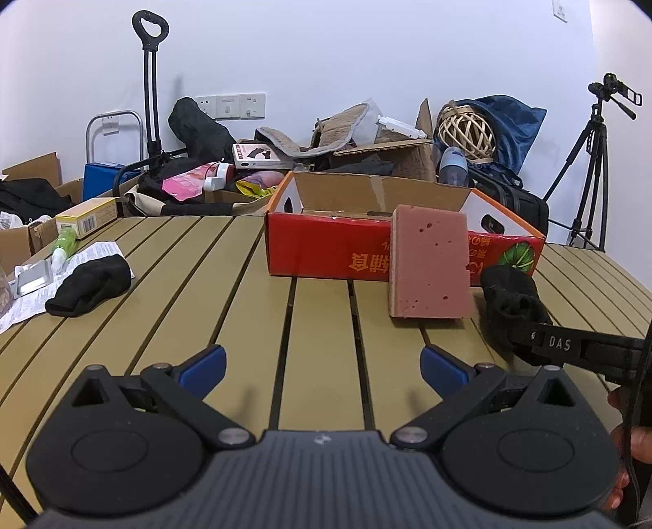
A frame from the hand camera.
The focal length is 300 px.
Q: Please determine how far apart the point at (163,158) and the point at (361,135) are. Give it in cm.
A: 55.0
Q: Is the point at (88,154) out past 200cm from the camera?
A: no
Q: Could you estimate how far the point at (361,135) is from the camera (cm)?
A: 73.8
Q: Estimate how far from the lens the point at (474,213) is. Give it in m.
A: 0.481
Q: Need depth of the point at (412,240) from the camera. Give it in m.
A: 0.266
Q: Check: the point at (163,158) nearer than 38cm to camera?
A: no
